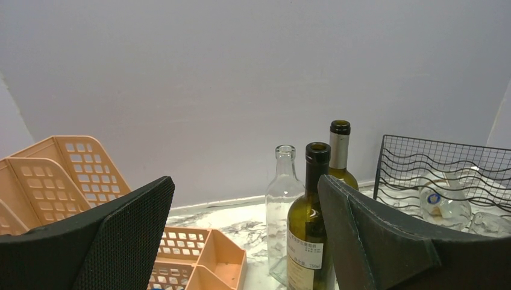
[INFO] the dark cap near 339,126 forward separation from the fingertips along the tool axis (millimeters): 178
[INFO] left or right from the jaws to the bottle near 311,276: right
[INFO] the bottle near 311,276 distance along gripper axis (millimeters): 10
[INFO] lateral correction for the dark cap near 339,126 (millimeters): right 124
